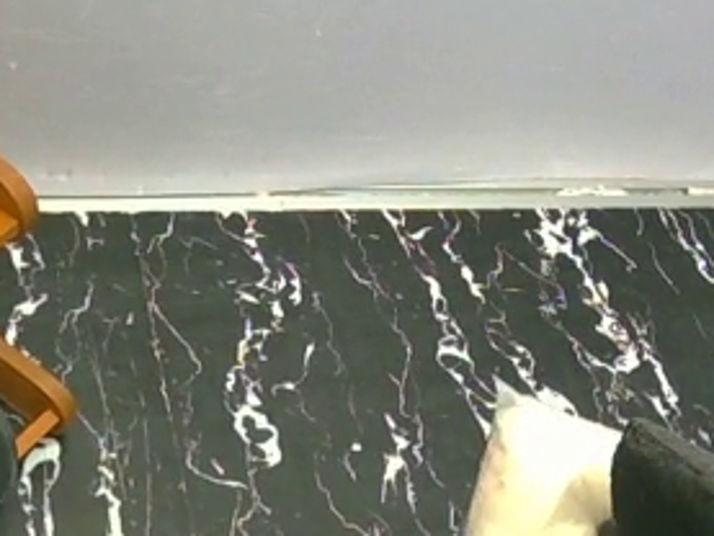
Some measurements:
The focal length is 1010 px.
What's the camera depth reading for the surface at column 137, row 197?
=> It's roughly 69.9 cm from the lens.
So how far away from us is the surface at column 601, row 228 in this picture?
=> Its depth is about 83.7 cm.
Estimate the true distance between the surface at column 601, row 228 and the surface at column 426, row 470.
=> I'd say 30.3 cm.
depth of the surface at column 125, row 155
=> Close to 69.1 cm.
Say the depth of the surface at column 426, row 470.
=> Close to 63.2 cm.
